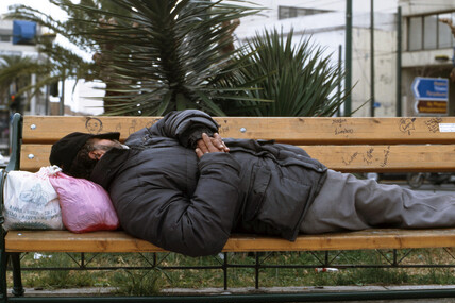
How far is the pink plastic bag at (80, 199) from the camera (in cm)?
401.2
